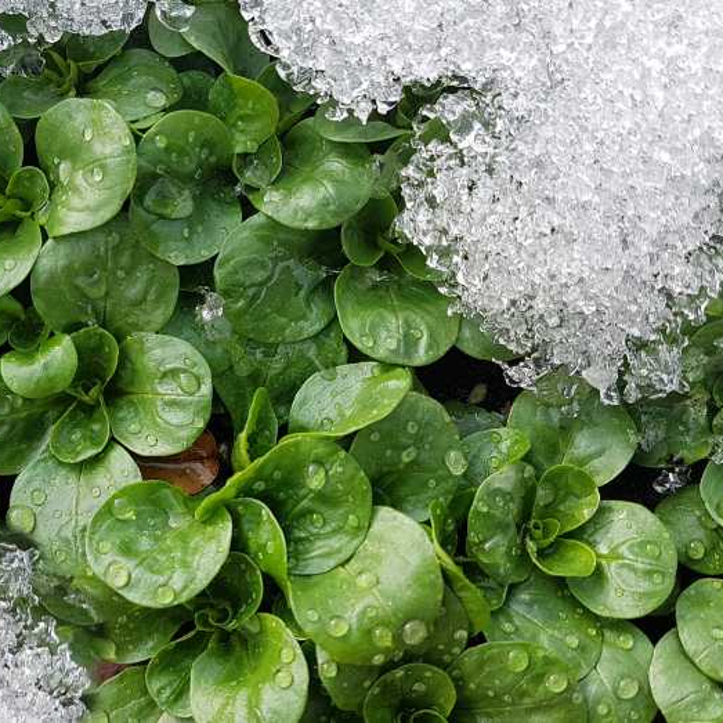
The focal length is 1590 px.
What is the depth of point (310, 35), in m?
0.355
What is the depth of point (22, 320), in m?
0.364
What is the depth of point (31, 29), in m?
0.362
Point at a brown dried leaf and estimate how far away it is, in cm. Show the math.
Position in the image: (185, 466)
Edges: (143, 476), (217, 458)
Size in the image = √((217 − 143)² + (476 − 458)²) = 76 px
Physical size ≈ 1.8 cm
Distance from the camera = focal length × physical size / size in the image = 1590 × 1.8 / 76 = 37.7 cm
